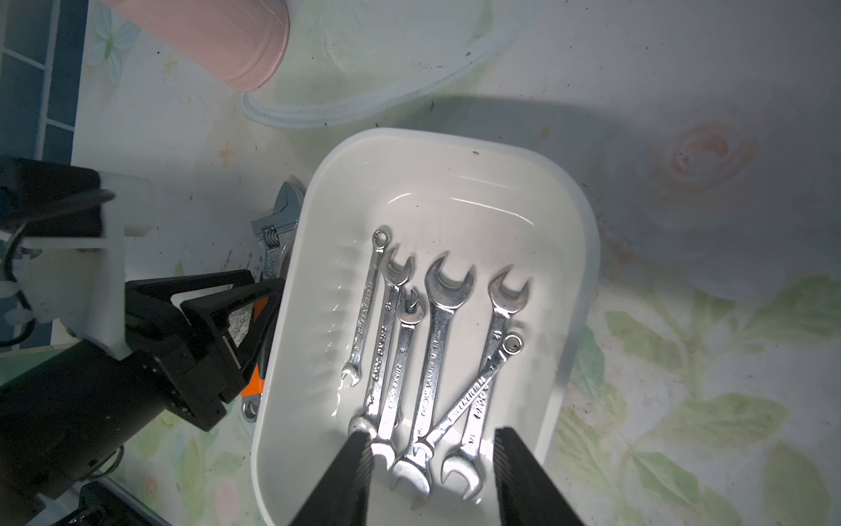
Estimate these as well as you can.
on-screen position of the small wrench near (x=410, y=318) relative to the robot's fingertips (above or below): above
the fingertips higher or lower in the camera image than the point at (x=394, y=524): higher
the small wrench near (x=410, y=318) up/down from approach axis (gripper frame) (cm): 4 down
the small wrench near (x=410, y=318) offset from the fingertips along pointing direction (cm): 13
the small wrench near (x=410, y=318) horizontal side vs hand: left
